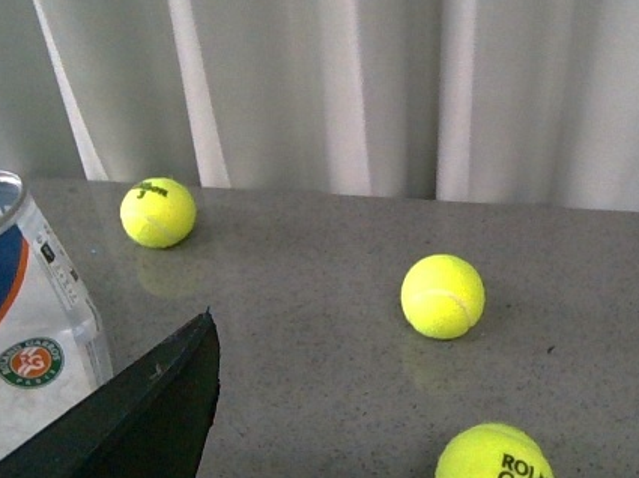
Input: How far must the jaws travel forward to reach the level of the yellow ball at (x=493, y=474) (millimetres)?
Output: Approx. 128 mm.
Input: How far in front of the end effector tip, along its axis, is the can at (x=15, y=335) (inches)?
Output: Still 4.8 in.
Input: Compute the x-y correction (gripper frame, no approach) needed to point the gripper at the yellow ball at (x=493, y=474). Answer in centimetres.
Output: Aligning the claw with the yellow ball at (x=493, y=474) in the gripper frame takes 3.7 cm right and 21.9 cm down.
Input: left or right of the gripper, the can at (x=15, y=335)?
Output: For the can at (x=15, y=335), it's left.
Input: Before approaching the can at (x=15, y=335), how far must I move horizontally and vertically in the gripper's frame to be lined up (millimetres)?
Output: To center the can at (x=15, y=335) on the tool axis, the gripper moves 184 mm left and 115 mm down.
